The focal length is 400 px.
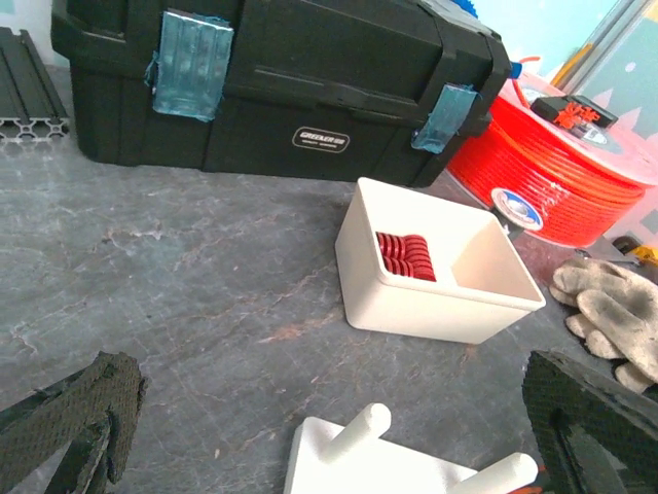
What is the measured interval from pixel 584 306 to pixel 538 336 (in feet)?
0.225

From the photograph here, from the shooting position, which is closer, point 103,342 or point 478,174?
point 103,342

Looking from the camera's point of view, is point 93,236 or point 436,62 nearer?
point 93,236

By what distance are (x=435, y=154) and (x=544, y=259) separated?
0.670 ft

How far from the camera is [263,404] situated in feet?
0.818

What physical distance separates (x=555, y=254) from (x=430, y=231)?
249 millimetres

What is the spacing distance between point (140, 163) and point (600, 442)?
378 mm

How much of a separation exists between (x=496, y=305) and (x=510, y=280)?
47mm

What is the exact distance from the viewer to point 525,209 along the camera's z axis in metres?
0.445

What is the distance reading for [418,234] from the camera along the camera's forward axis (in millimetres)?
407

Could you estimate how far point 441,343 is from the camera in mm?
345

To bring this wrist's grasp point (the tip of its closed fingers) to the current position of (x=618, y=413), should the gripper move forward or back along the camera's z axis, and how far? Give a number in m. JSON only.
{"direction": "back", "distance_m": 0.030}

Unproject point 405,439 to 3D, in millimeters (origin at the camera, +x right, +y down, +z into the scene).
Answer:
(47, 127, 268)

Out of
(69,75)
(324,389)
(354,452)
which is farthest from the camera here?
(69,75)

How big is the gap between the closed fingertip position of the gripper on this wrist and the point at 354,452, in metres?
0.131

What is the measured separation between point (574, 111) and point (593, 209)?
0.443 ft

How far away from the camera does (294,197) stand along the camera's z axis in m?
0.416

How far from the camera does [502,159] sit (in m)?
0.515

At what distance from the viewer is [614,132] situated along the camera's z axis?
0.661 m

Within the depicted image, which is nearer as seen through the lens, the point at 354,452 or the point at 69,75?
the point at 354,452

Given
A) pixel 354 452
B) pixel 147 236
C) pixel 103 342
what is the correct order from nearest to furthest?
pixel 354 452 → pixel 103 342 → pixel 147 236

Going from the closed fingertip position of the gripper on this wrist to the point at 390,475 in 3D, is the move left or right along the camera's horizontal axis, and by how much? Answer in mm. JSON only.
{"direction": "right", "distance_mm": 31}

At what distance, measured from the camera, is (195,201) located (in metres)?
0.357

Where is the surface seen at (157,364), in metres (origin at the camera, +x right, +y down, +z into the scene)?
(-0.108, 0.069, 0.243)

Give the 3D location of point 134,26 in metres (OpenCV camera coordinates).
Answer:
(-0.134, -0.149, 0.264)

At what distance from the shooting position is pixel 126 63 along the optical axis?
276 mm

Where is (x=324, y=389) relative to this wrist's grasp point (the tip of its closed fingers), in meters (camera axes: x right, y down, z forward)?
(-0.008, 0.060, 0.177)
